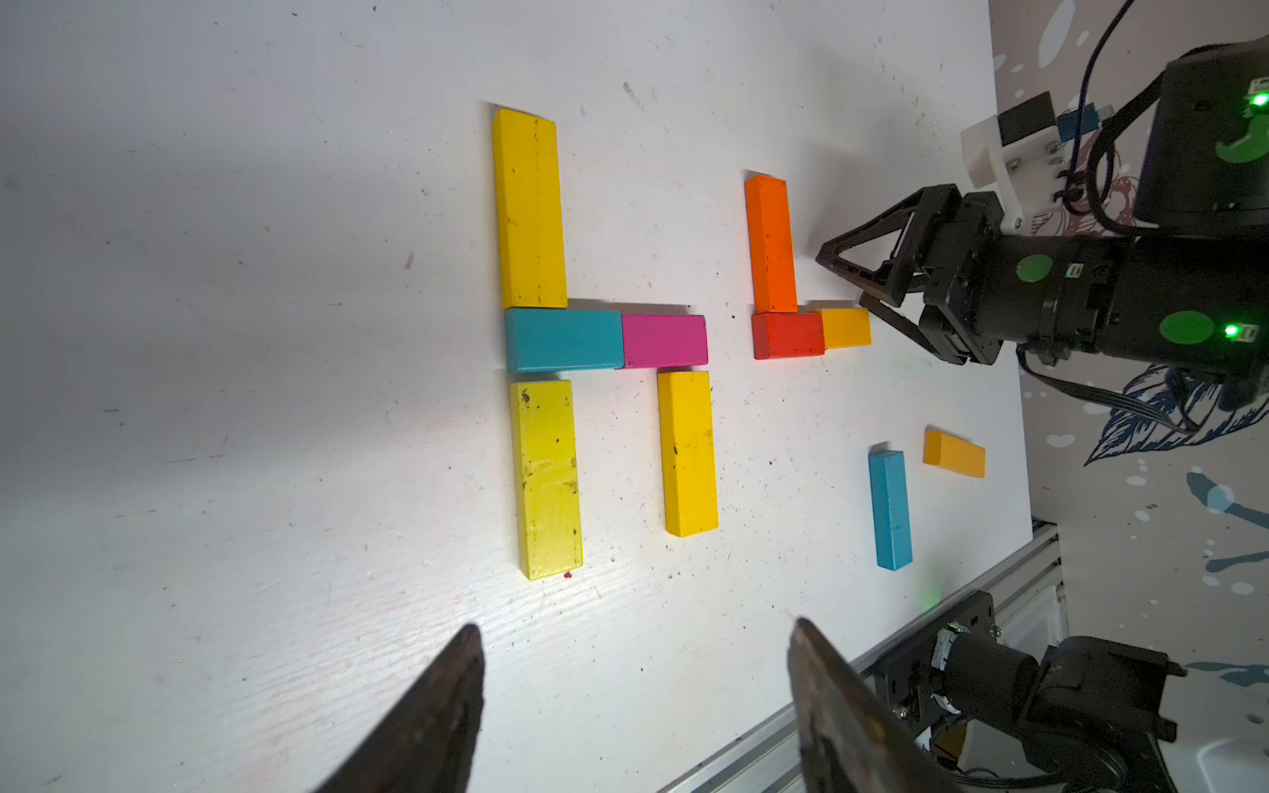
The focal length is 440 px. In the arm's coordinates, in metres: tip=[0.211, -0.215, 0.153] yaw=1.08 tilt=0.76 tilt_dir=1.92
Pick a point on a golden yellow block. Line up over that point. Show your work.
Golden yellow block: at (681, 386)
Spot straight below the gripper: (476, 522)
Error right in the picture ≈ 0.109 m
Error up in the picture ≈ 0.064 m
Picture right, in the arm's axes = (cos(yaw), sin(yaw)) = (cos(1.08), sin(1.08)) = (0.471, 0.882)
Picture up, in the arm's axes = (-sin(yaw), cos(yaw)) = (-0.882, 0.471)
Move = error right × picture right + error up × picture up = 0.109 × (0.471, 0.882) + 0.064 × (-0.882, 0.471) = (-0.005, 0.126) m
New position = tip + move = (0.211, -0.215) + (-0.005, 0.126) = (0.206, -0.089) m
Distance to move = √((-0.005)² + 0.126²) = 0.126 m
Lined up before the move (within 0.02 m)? 0.126 ≥ 0.02, so no
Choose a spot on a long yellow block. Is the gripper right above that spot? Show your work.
Long yellow block: at (548, 505)
Spot straight below the gripper: (476, 522)
Error right in the picture ≈ 0.029 m
Error up in the picture ≈ 0.007 m
Picture right, in the arm's axes = (cos(yaw), sin(yaw)) = (cos(1.08), sin(1.08)) = (0.471, 0.882)
Picture up, in the arm's axes = (-sin(yaw), cos(yaw)) = (-0.882, 0.471)
Move = error right × picture right + error up × picture up = 0.029 × (0.471, 0.882) + 0.007 × (-0.882, 0.471) = (0.007, 0.029) m
New position = tip + move = (0.211, -0.215) + (0.007, 0.029) = (0.218, -0.186) m
Distance to move = √(0.007² + 0.029²) = 0.030 m
Lined up (within 0.02 m)? 0.030 ≥ 0.02, so no
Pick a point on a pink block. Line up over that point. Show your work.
Pink block: at (663, 339)
Spot straight below the gripper: (476, 522)
Error right in the picture ≈ 0.097 m
Error up in the picture ≈ 0.088 m
Picture right, in the arm's axes = (cos(yaw), sin(yaw)) = (cos(1.08), sin(1.08)) = (0.471, 0.882)
Picture up, in the arm's axes = (-sin(yaw), cos(yaw)) = (-0.882, 0.471)
Move = error right × picture right + error up × picture up = 0.097 × (0.471, 0.882) + 0.088 × (-0.882, 0.471) = (-0.032, 0.127) m
New position = tip + move = (0.211, -0.215) + (-0.032, 0.127) = (0.179, -0.088) m
Distance to move = √((-0.032)² + 0.127²) = 0.131 m
Lined up before the move (within 0.02 m)? 0.131 ≥ 0.02, so no
